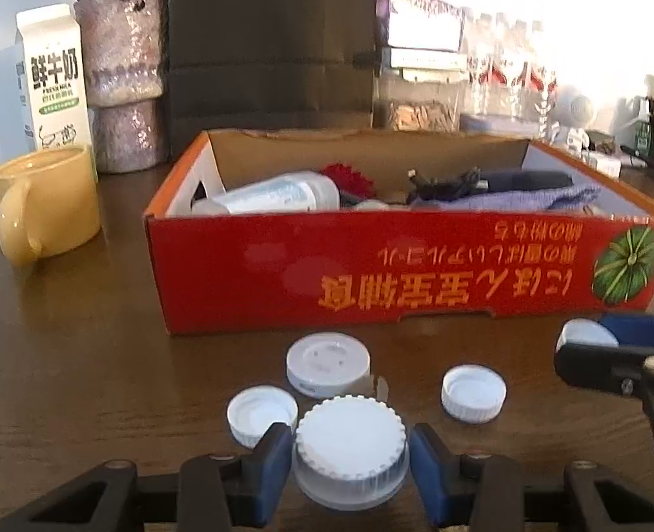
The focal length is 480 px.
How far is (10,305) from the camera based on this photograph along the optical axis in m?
0.298

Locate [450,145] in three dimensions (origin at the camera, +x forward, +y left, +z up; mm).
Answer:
(460, -121, 121)

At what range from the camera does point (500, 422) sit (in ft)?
0.669

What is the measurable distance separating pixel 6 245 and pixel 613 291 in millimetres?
431

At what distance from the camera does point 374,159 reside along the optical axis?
459 mm

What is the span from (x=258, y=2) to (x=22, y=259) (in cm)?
40.7

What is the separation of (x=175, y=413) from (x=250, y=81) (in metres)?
0.468

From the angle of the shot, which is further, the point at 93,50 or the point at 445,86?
the point at 445,86

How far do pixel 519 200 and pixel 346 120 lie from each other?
14.26 inches

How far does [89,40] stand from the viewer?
1.633 ft

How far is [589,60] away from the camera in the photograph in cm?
72.0

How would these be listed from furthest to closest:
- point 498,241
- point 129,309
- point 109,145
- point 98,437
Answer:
point 109,145, point 129,309, point 498,241, point 98,437

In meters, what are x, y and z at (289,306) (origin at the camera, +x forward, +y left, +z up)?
(0.262, 0.020, -0.022)

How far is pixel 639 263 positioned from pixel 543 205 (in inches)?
3.25

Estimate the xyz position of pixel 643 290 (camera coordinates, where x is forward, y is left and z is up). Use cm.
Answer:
(28.5, -22.0, -1.2)

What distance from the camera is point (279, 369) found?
240 millimetres

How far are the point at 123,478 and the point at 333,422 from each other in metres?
0.076

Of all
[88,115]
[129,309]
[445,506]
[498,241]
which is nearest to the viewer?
[445,506]

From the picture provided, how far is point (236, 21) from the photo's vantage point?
0.536 m

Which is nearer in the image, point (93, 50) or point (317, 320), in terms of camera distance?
point (317, 320)

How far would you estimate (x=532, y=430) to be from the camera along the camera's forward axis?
198 mm

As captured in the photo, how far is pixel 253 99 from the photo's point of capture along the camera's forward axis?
22.80 inches
